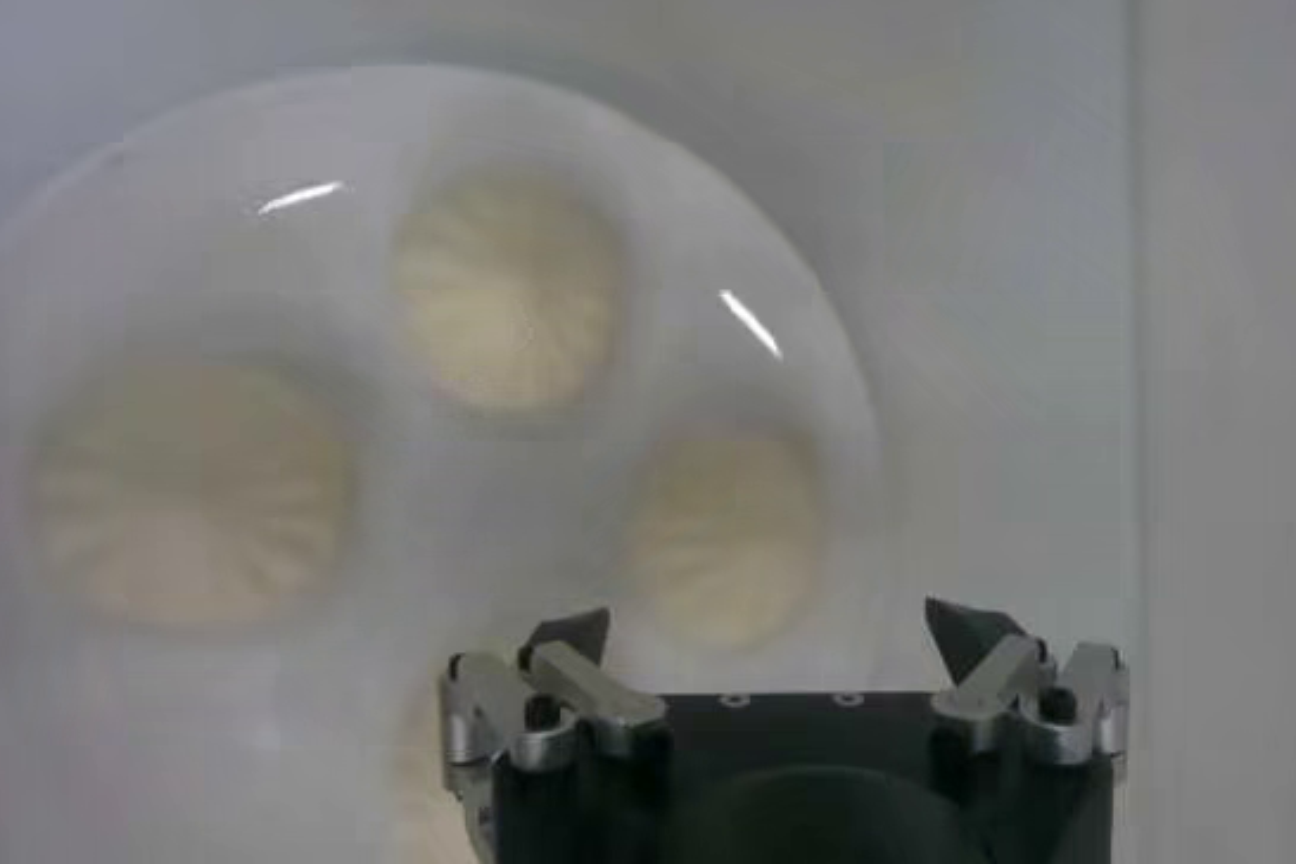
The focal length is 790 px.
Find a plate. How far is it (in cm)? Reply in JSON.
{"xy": [186, 701], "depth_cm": 23.9}
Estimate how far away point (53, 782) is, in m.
0.224
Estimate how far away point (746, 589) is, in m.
0.312
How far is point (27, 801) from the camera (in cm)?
22.1
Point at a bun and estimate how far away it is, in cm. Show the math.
Position in the image: (509, 288)
Edge pixels: (509, 172), (509, 414)
Apparent size = 414 - 172 = 242 px
Real size ≈ 8.6 cm
Distance from the camera = focal length · real size / apparent size = 790 · 8.6 / 242 = 28.1 cm
